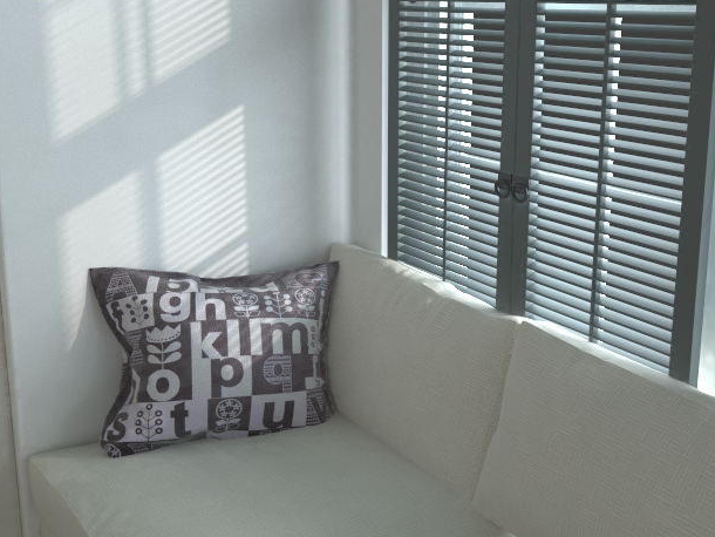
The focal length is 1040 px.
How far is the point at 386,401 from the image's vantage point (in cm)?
206

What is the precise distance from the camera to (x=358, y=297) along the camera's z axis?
7.28 ft

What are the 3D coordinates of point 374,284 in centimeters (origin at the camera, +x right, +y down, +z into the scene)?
(4, 3, 219)

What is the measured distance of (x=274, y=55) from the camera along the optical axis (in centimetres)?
222

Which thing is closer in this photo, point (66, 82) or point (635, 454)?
point (635, 454)

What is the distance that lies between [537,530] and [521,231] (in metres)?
0.52

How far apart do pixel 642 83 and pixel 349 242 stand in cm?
100

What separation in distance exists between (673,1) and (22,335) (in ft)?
4.51

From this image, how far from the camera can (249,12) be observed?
2.17 metres

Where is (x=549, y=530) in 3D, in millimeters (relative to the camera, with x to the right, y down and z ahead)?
(303, 414, 1645)

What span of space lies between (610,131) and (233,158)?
894mm

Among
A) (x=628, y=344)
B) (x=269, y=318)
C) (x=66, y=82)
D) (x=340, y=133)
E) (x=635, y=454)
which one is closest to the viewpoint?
(x=635, y=454)

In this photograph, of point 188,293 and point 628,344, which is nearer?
point 628,344

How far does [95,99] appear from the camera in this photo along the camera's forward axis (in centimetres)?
205

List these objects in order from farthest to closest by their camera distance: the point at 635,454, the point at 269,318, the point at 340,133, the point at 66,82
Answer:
the point at 340,133 > the point at 269,318 > the point at 66,82 > the point at 635,454

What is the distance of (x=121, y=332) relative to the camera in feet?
7.01

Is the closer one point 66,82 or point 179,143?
point 66,82

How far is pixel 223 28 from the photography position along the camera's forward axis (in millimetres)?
2153

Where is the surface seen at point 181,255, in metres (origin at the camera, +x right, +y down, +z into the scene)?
(-0.38, -0.03, 2.22)

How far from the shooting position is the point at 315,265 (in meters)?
2.30

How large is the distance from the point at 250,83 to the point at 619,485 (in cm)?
117

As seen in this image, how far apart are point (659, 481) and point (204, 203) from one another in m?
1.15

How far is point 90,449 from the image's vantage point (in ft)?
6.94
